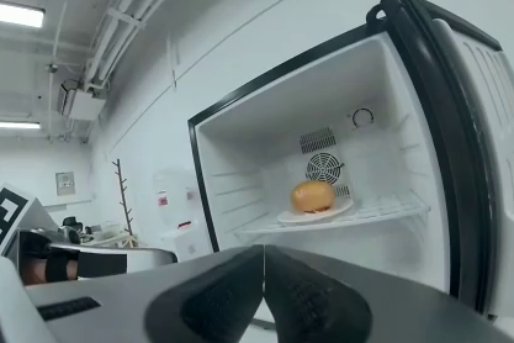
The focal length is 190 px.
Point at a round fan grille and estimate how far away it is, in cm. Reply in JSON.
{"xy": [324, 165], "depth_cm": 44.0}
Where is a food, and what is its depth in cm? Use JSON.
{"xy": [313, 196], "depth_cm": 34.3}
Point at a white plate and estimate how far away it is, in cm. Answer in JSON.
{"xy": [340, 207], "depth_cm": 32.4}
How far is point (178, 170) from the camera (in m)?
1.355
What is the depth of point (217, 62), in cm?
127.6
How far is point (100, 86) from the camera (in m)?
1.976
